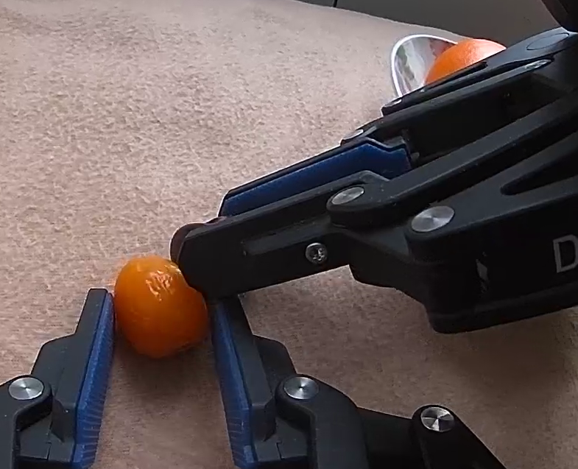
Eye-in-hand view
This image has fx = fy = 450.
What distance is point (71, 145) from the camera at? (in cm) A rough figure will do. approximately 14 centimeters
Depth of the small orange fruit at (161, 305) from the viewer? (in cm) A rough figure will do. approximately 11 centimeters
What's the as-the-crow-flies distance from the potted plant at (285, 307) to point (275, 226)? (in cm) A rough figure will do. no potted plant visible
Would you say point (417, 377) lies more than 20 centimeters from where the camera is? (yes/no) no
